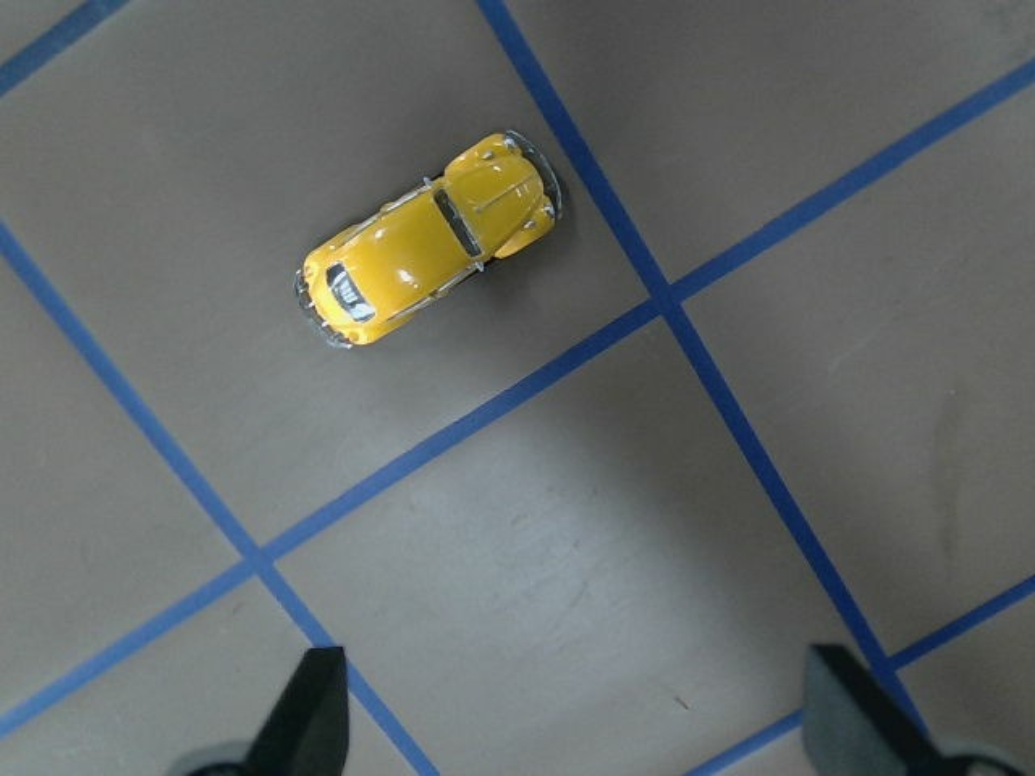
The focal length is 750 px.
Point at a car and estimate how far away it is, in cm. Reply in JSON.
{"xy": [393, 262], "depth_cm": 30.8}
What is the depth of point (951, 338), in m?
0.368
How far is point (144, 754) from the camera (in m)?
0.405
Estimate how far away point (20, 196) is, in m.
0.336
